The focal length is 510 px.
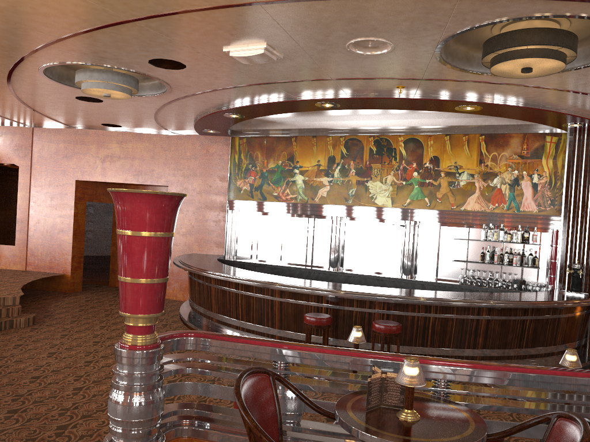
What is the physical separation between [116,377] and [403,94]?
17.2ft

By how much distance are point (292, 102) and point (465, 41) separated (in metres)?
2.67

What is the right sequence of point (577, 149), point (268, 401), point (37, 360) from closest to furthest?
point (268, 401)
point (37, 360)
point (577, 149)

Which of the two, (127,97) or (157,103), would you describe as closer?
(127,97)

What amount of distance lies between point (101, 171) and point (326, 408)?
9680 millimetres

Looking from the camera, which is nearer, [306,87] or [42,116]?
[306,87]

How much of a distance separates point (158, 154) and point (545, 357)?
8.30 meters

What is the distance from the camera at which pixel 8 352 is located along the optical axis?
6487 millimetres

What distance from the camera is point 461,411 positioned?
2.28 metres

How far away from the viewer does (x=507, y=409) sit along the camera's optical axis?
98.1 inches

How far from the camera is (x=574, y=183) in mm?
7950

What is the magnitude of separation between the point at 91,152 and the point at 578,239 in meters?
9.49

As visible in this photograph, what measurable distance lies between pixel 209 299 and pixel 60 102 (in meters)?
4.14

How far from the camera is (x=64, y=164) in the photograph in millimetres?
11076

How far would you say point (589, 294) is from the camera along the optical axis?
765cm

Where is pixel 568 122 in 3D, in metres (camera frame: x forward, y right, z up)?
(7.37, 3.95, 1.52)

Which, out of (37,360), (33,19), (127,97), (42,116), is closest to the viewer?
(33,19)

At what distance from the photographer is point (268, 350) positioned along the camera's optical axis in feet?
8.81

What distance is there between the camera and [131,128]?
10.9 meters

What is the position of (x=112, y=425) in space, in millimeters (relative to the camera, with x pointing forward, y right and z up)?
(2494, -890, -963)

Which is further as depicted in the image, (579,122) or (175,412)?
(579,122)

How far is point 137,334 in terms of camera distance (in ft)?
8.21

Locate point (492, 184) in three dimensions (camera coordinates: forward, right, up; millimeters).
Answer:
(8598, 3331, 735)
